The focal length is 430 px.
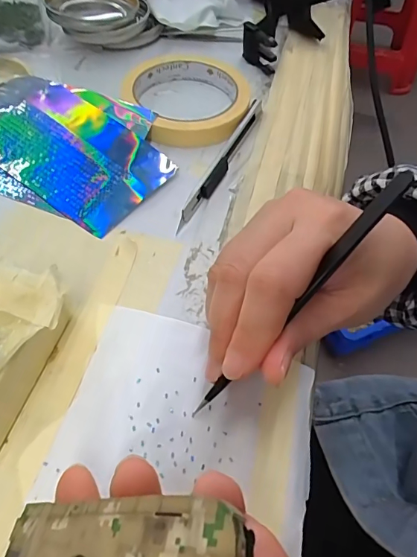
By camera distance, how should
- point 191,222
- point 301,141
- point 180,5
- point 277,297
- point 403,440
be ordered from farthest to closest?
point 180,5, point 403,440, point 301,141, point 191,222, point 277,297

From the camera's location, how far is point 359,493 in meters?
0.32

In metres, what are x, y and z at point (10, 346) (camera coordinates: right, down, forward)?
(-0.083, 0.028, 0.181)

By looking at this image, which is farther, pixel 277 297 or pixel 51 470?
pixel 51 470

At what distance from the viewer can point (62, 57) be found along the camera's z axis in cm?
37.5

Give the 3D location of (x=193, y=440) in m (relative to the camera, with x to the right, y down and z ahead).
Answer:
(-0.007, 0.072, 0.195)

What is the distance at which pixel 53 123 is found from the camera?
0.30 m

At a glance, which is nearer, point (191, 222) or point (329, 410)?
point (191, 222)

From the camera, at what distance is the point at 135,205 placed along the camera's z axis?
27.0cm

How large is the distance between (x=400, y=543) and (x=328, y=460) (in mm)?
87

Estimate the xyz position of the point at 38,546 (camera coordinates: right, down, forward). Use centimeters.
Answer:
(-4.9, 7.7, 12.8)

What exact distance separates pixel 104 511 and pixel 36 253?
0.17 metres

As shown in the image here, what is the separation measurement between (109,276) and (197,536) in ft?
0.56

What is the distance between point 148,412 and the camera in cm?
20.1

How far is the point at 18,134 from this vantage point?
0.962 feet

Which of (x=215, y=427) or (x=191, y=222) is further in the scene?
(x=191, y=222)

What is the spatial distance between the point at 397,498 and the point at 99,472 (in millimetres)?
231

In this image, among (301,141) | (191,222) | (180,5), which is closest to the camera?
(191,222)

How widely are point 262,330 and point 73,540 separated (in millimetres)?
89

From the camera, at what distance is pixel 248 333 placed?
16.7cm

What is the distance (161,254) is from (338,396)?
0.753 ft

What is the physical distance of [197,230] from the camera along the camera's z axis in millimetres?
263

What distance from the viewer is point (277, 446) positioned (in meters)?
0.20
